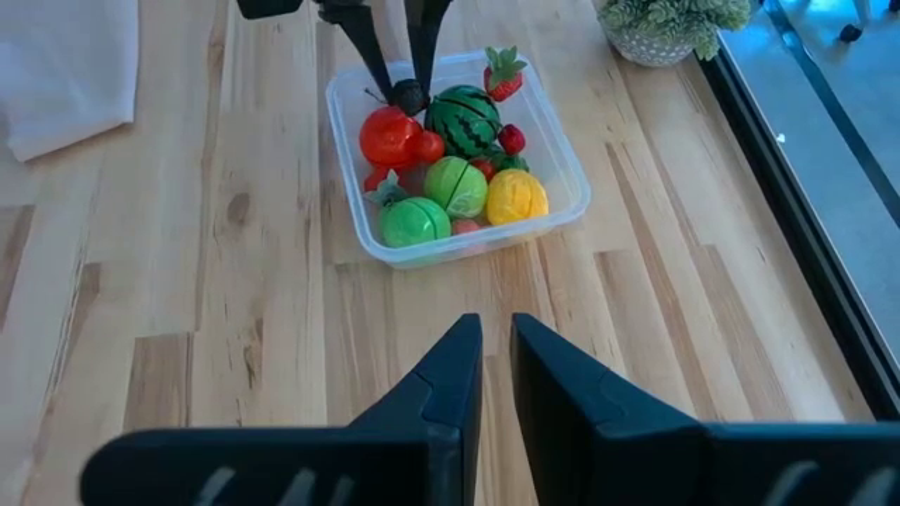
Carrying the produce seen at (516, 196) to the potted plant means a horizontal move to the right in the frame.
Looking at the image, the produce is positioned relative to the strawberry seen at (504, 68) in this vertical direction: down.
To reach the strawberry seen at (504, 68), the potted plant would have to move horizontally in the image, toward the left.
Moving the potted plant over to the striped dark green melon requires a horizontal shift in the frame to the left.
